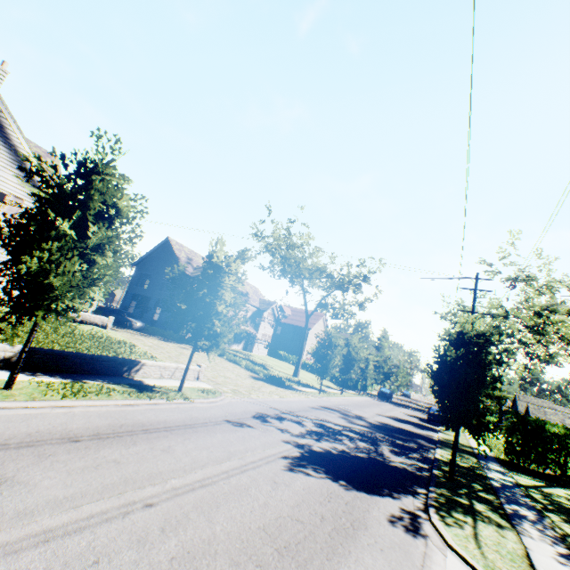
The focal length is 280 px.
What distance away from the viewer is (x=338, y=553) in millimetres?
4844

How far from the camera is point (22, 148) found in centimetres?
1727

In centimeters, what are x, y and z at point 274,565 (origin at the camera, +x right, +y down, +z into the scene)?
(-15, 411, 416)

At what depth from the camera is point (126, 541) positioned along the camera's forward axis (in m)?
3.88

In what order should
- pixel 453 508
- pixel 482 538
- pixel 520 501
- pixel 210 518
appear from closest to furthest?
1. pixel 210 518
2. pixel 482 538
3. pixel 453 508
4. pixel 520 501

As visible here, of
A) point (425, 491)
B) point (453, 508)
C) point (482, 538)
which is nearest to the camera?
point (482, 538)

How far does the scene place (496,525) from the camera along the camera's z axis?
7.69m

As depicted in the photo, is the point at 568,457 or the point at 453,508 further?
the point at 568,457

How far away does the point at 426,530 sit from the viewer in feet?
21.3

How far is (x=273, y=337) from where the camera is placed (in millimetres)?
57781

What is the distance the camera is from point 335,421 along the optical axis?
16188 mm

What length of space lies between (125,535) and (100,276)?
21.1 feet

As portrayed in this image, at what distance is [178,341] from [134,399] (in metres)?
21.6

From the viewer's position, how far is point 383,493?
7961 mm

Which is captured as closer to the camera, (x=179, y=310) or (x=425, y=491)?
(x=425, y=491)

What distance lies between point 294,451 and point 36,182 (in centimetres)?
2174

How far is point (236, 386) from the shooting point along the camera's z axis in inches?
722

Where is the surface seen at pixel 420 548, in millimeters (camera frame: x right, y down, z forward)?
(2718, 5266, 5703)

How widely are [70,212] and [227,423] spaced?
27.8ft

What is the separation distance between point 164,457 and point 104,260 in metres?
5.68

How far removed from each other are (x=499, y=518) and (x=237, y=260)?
1201 cm

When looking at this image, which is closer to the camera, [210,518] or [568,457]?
[210,518]

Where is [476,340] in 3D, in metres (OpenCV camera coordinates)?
(7.59, 2.20, 11.27)
